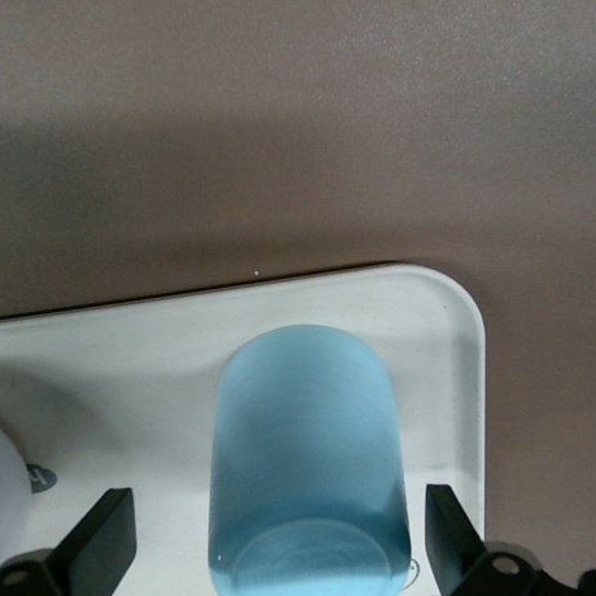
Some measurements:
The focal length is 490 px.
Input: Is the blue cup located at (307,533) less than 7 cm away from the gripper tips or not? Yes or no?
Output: yes
